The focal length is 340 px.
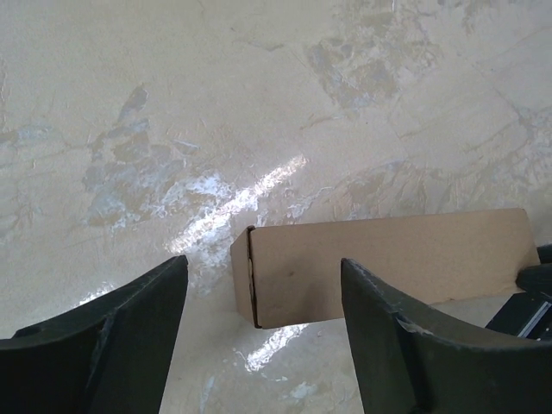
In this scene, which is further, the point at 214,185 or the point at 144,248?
the point at 214,185

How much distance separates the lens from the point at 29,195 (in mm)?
235

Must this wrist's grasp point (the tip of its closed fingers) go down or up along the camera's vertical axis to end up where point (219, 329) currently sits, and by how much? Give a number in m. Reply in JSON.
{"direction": "down", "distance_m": 0.063}

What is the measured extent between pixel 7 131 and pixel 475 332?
1.003 ft

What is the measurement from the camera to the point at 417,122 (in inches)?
12.64

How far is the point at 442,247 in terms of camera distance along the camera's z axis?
0.633ft

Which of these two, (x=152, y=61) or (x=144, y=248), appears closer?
(x=144, y=248)

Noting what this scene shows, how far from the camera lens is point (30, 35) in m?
0.259

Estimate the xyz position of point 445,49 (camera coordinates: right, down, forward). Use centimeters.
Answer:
(17.2, -16.8, 34.8)

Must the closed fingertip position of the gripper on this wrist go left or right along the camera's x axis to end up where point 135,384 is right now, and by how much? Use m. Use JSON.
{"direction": "left", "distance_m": 0.033}

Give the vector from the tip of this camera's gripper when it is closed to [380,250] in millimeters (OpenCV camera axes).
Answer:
(63, -2, 36)

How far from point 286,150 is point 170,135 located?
0.095 metres

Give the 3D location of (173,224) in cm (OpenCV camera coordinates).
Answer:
(-8.1, 1.1, 25.3)

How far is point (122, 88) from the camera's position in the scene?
266 millimetres

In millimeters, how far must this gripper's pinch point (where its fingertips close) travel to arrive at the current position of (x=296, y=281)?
29

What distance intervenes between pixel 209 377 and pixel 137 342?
163mm

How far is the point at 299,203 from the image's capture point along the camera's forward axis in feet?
0.912

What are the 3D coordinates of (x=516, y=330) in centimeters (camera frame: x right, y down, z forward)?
(21.3, 11.0, 30.2)

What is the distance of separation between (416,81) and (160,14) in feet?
0.804

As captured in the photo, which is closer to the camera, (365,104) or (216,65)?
(216,65)

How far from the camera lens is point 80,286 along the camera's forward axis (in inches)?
9.08

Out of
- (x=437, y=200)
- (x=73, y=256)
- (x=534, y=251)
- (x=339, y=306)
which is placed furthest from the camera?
(x=437, y=200)

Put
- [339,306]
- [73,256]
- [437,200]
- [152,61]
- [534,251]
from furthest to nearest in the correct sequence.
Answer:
1. [437,200]
2. [152,61]
3. [73,256]
4. [534,251]
5. [339,306]

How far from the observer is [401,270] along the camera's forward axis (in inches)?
7.26

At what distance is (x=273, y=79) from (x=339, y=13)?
105mm

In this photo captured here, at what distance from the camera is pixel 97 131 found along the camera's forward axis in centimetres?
25.5

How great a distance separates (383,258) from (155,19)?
269mm
